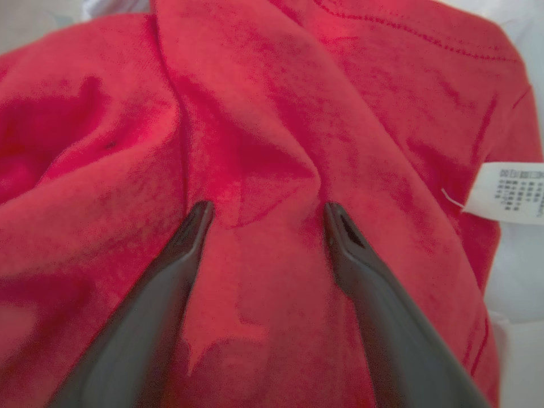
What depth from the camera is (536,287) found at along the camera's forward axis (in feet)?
0.374

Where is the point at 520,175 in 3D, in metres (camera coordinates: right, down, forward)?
(0.095, -0.011, 0.105)

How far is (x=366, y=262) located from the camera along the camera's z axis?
0.080m

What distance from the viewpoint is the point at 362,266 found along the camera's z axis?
7.9 cm

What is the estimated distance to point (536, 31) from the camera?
0.383 feet

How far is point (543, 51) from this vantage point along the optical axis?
0.381ft

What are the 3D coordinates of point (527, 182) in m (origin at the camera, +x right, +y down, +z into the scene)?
(0.098, -0.008, 0.105)

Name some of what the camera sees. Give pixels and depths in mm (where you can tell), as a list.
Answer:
- clothing [250,141]
- small white tag [513,193]: 107 mm

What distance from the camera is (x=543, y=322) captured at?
0.110 meters

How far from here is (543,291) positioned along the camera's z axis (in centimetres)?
11.3

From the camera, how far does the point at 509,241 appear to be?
11.6cm
